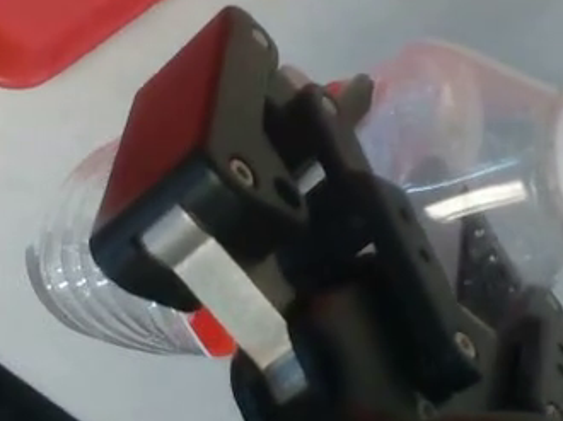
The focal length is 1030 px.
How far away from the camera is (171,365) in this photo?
63.3 centimetres

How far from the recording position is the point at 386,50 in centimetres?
42.9

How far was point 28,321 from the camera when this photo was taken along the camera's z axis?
0.637m

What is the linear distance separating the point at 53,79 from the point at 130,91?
0.124 ft

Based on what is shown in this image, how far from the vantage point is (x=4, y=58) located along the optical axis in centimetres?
46.9

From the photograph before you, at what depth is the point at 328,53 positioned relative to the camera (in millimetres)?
437

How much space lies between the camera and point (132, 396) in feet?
2.198

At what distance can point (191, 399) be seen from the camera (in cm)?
65.5

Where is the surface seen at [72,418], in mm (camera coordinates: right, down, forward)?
(-151, 150, 739)

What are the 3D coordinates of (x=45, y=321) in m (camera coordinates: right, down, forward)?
(-0.145, 0.068, 0.630)

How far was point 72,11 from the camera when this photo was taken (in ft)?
1.483

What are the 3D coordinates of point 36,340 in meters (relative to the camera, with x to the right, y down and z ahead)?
(-0.155, 0.082, 0.650)

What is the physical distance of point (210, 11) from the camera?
0.437m
